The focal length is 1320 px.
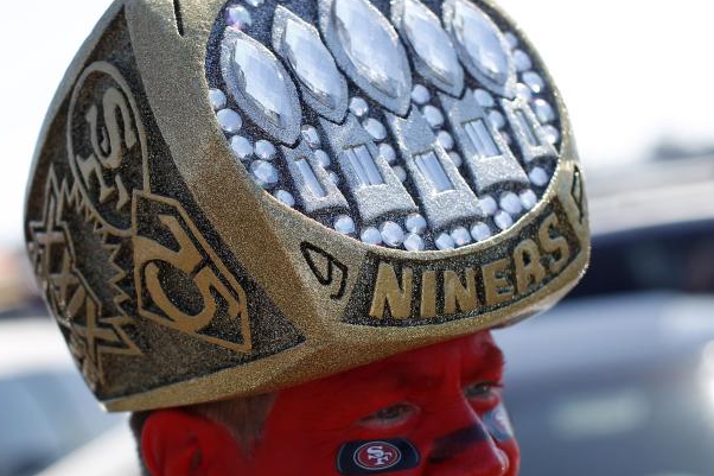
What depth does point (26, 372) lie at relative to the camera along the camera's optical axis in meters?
5.75

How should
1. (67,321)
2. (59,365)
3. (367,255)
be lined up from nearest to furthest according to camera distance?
(367,255) → (67,321) → (59,365)

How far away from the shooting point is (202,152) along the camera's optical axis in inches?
53.5

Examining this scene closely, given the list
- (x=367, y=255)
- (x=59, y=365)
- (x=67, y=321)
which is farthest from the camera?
(x=59, y=365)

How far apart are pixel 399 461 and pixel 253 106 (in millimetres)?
454

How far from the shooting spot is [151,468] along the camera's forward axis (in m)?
1.64

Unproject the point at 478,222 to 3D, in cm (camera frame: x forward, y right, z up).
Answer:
(147, 13, 2)

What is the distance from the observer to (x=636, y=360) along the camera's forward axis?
448 cm

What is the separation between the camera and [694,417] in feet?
14.0

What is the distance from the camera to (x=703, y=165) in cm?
1385

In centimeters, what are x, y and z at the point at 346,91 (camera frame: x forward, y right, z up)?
(145, -1, 16)

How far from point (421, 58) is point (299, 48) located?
16 centimetres

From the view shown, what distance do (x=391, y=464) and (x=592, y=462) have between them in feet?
9.06

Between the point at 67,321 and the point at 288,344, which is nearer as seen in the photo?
the point at 288,344

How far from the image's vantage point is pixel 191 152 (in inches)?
53.8

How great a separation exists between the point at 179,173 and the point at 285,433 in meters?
0.35

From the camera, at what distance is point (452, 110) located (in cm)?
153

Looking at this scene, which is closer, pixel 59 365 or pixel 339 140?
pixel 339 140

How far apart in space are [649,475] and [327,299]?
117 inches

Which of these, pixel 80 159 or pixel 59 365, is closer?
pixel 80 159

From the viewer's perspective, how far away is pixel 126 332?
1.54 metres

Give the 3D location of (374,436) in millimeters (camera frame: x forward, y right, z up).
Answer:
(1537, 20, -232)

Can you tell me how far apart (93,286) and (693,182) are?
9415mm
